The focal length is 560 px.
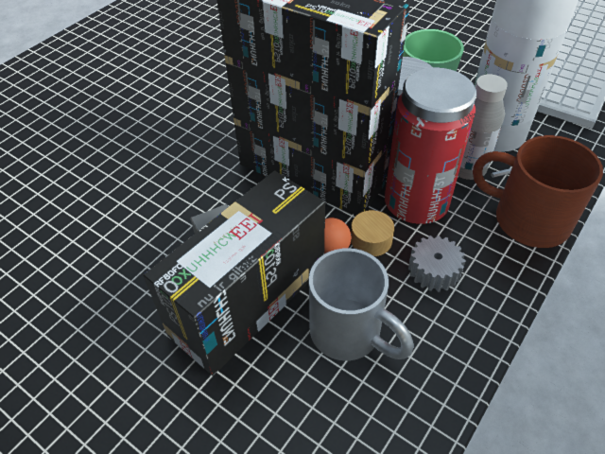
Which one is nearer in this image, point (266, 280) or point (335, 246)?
point (266, 280)

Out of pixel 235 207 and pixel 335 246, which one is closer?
pixel 235 207

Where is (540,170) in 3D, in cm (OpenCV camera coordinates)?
(25.4, -6.0, 60.0)

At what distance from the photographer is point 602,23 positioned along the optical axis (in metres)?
0.820

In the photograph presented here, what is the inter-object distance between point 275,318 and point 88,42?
563 millimetres

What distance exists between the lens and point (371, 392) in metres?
0.484

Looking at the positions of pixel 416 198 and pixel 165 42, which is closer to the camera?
pixel 416 198

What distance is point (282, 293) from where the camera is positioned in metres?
0.521

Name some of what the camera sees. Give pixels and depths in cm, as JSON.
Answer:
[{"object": "box", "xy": [238, 270], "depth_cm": 44.6}, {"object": "cylinder", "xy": [372, 233], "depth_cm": 56.8}, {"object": "jar", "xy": [428, 143], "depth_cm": 51.1}, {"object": "mug", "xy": [349, 291], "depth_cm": 52.9}]

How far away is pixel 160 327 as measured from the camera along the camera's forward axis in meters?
0.528

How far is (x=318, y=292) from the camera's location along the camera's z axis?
1.664ft

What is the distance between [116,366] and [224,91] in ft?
1.331

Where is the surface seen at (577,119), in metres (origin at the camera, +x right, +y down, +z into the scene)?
(0.341, -0.133, 0.697)

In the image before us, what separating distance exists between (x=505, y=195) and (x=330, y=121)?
200mm

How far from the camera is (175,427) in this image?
467mm

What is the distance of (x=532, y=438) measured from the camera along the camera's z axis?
3.740ft

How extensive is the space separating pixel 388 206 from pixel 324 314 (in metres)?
0.193

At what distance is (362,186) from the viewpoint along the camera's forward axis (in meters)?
0.573
